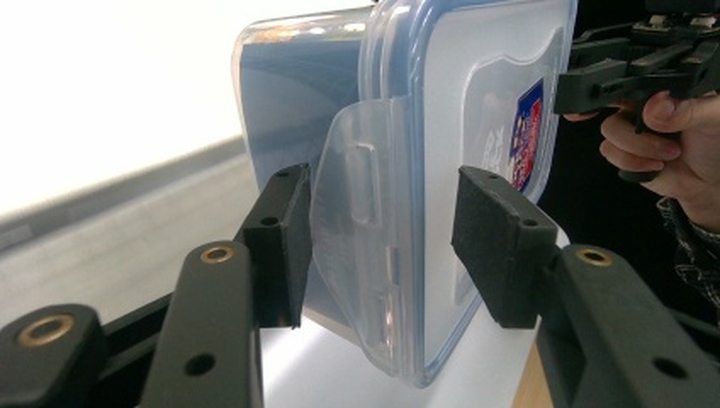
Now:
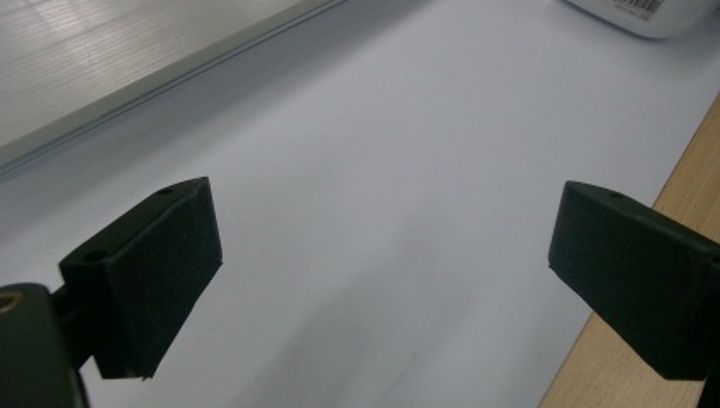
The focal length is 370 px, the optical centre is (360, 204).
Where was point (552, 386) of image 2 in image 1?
out of view
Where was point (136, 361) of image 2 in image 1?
on the gripper
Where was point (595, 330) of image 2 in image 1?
out of view
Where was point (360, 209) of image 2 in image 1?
out of view
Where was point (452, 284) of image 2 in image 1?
out of view
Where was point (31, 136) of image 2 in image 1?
out of view
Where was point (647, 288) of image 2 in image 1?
on the gripper
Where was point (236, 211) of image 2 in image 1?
out of view
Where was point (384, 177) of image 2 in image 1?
out of view
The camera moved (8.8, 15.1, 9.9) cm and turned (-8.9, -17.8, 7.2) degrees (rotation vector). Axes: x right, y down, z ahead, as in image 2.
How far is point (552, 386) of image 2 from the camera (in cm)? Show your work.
Match in image 1: out of view, so can't triangulate
Depth by eye: about 14.4 cm
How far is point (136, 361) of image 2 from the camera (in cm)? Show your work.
Match in image 1: it moves with the camera, so can't triangulate
Depth by eye: about 6.7 cm
